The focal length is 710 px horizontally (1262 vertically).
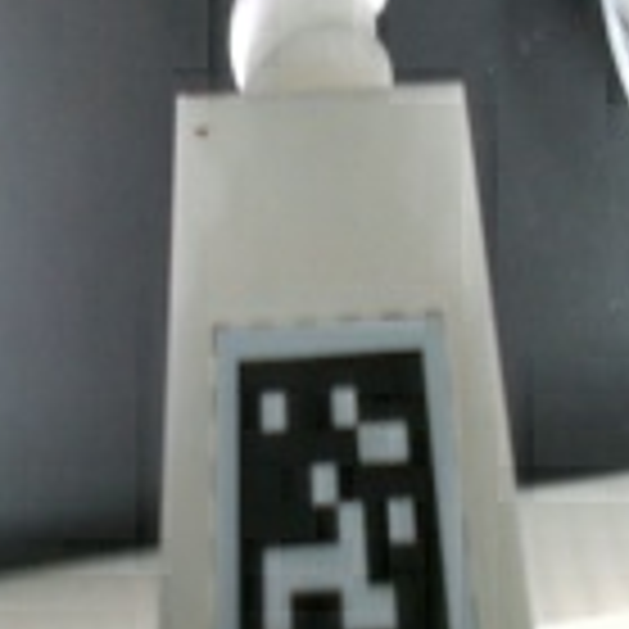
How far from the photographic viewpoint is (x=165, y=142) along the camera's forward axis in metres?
0.17

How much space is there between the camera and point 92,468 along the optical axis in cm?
19.3

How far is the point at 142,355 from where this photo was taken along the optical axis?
0.599 ft

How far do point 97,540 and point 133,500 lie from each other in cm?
1.4

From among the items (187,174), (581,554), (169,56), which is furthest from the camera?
(581,554)

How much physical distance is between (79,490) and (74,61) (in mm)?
71

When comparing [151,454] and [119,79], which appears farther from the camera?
[151,454]

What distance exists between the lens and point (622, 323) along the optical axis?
185 millimetres

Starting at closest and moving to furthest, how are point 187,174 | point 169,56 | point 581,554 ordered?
point 187,174 < point 169,56 < point 581,554

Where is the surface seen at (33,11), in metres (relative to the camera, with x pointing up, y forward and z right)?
(0.037, 0.155, -0.061)

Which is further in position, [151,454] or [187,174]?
[151,454]

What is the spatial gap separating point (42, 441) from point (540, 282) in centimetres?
13.2

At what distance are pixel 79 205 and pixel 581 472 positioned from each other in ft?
0.45

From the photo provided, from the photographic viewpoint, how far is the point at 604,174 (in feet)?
0.56

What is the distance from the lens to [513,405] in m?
0.19

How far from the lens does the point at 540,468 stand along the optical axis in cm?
19.8

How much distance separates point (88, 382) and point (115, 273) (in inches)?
0.82

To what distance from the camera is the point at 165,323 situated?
180mm

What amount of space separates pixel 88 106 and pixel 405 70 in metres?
0.07

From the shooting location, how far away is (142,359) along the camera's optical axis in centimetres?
18.3

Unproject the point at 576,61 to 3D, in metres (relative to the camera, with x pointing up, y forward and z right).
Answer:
(0.032, 0.163, 0.058)

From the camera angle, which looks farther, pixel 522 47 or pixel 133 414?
pixel 133 414

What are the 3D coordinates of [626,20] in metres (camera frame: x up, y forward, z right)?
(0.033, 0.147, 0.062)
